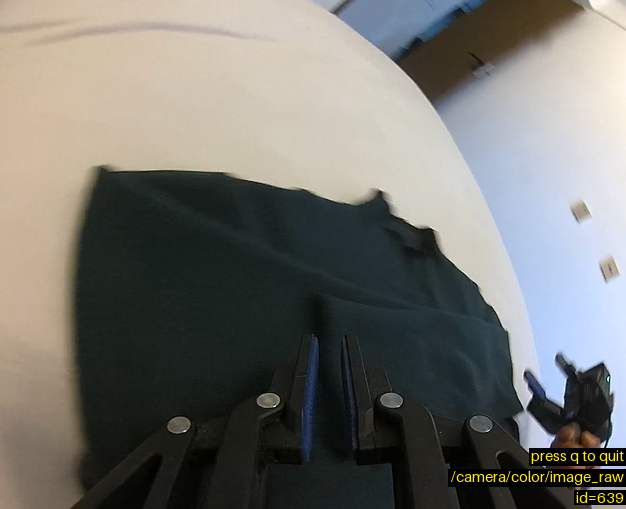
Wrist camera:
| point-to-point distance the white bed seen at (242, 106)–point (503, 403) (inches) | 16.5 |
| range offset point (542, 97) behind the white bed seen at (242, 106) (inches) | 40.8 |
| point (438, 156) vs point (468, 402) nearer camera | point (468, 402) |
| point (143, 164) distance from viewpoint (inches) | 5.3 |
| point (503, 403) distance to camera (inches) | 10.5 |
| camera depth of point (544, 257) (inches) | 45.0 |
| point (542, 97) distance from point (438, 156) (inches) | 62.6 |
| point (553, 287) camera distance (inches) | 42.2 |
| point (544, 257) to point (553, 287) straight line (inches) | 6.4 |
